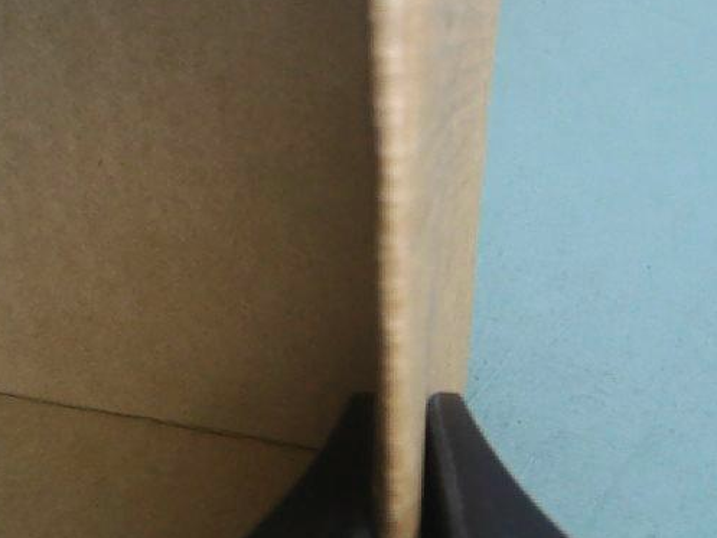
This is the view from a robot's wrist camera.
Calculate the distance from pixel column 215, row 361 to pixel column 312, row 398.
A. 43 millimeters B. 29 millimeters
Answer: B
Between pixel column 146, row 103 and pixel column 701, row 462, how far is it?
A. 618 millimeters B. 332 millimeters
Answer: B
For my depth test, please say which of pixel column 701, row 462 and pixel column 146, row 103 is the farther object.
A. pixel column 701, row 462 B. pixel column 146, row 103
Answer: A
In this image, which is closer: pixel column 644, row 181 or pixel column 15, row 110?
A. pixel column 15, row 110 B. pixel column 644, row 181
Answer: A
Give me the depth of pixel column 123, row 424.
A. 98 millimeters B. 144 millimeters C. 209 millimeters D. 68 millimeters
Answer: C
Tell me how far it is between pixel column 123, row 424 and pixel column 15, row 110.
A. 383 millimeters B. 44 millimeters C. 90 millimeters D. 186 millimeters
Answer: C
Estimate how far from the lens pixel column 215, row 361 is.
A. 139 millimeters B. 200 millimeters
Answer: B
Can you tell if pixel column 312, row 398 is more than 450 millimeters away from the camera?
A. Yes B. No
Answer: B
